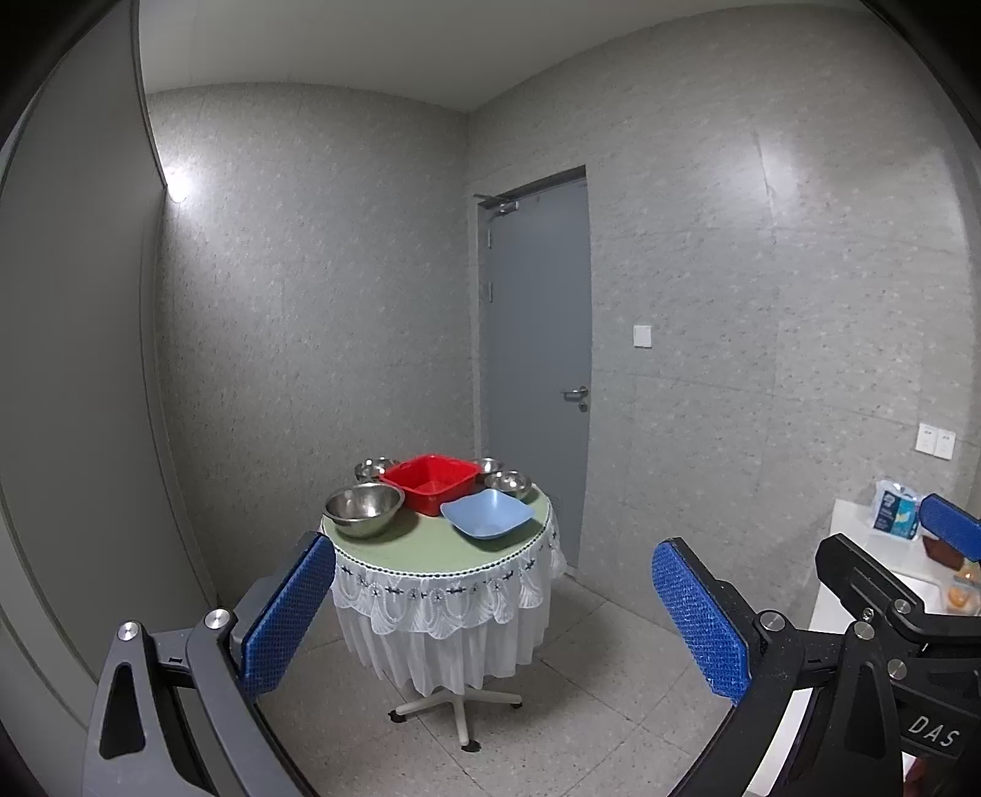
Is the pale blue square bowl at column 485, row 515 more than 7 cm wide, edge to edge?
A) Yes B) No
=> A) Yes
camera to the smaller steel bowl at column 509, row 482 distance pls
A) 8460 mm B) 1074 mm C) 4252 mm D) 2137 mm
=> B) 1074 mm
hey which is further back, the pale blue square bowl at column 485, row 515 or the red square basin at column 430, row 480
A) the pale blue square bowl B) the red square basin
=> B) the red square basin
